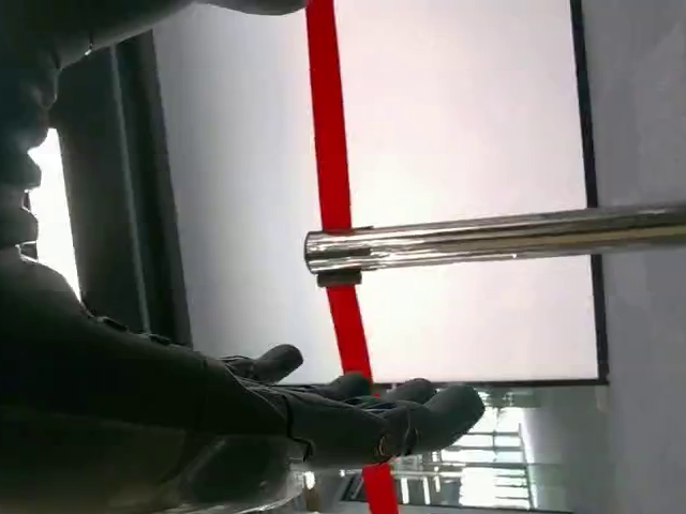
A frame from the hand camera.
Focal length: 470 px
Query: What's the z-distance of the surface at (596,366) from the camera? Tell me briefly.
Result: 8.8 feet, roughly.
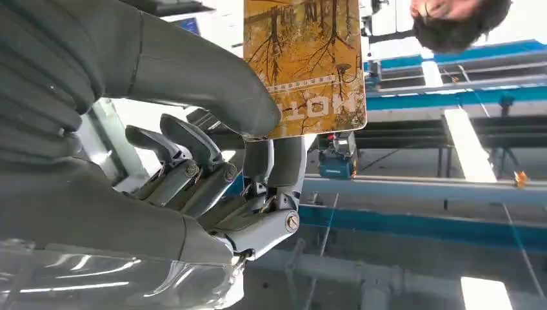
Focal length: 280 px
Query: What's the z-distance of the surface at (497,191) from the camera? Tell me briefly.
Result: 6.4 feet, roughly.
